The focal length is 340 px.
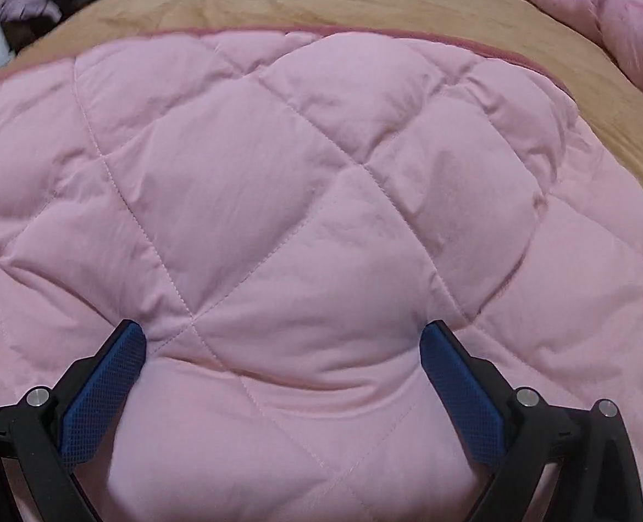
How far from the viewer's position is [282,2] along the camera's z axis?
1.429 feet

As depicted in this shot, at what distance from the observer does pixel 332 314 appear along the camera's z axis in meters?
0.097

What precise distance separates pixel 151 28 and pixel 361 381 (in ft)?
1.845

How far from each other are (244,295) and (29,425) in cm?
6.9

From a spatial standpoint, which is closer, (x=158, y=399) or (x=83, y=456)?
(x=83, y=456)

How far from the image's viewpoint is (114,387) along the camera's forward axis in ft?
0.244

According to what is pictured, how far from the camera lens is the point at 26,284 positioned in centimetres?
8.4

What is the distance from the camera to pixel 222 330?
0.094 meters

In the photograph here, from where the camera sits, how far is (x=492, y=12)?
0.511m

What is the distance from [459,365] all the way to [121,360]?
0.304ft

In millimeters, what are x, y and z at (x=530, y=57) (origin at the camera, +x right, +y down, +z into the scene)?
(327, -290, 365)

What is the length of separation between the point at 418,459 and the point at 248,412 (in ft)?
0.159

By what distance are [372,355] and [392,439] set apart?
27 mm

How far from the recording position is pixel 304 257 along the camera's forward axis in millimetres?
100

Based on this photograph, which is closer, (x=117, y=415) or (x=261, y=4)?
(x=117, y=415)

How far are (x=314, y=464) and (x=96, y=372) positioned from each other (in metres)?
0.060

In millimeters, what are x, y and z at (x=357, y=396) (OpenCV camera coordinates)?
(11, 40, 93)

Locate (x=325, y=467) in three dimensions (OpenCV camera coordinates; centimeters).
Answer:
(0.2, 5.4, 7.6)

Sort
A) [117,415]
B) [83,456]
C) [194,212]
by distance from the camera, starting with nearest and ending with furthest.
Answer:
[83,456], [117,415], [194,212]

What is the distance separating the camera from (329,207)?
105 millimetres

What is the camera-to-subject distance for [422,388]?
9.7cm

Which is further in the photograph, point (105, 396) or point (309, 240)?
point (309, 240)

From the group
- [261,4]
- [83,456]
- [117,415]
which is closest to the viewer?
[83,456]
